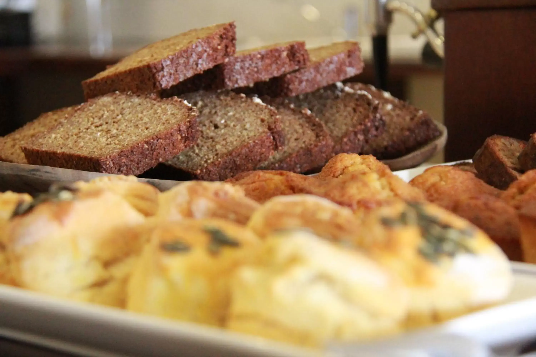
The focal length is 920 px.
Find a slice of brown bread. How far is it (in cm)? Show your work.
Location: (117, 135)
Opposite edges: (23, 151), (195, 121)
Size in pixels = √((195 - 23)² + (151 - 121)²) = 175 px
True size ≈ 11.5 cm
Depth = focal length × true size / size in pixels = 920 × 11.5 / 175 = 60.5 cm
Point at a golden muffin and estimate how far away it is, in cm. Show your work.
Location: (314, 294)
Opposite edges: (231, 287), (406, 300)
Size in pixels = √((406 - 231)² + (300 - 287)²) = 175 px
True size ≈ 6.0 cm
Depth = focal length × true size / size in pixels = 920 × 6.0 / 175 = 31.5 cm
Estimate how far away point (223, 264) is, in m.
0.332
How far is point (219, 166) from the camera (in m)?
0.614
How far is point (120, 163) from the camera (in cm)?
57.5
